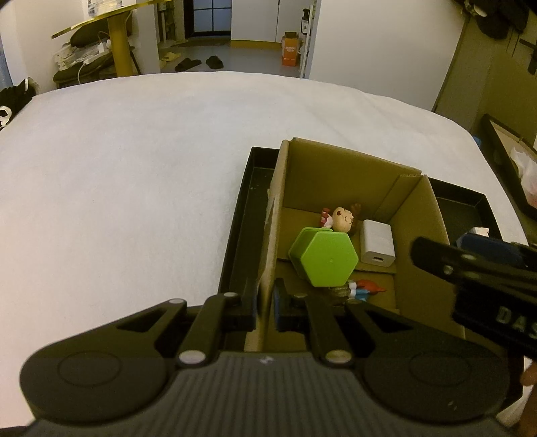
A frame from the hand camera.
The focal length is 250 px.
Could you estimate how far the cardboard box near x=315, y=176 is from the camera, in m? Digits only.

0.229

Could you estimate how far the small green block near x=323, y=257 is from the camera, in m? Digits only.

0.184

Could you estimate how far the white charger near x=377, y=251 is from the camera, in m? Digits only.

0.223

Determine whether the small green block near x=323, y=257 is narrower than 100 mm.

yes

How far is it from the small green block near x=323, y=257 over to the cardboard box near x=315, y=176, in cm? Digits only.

8.3

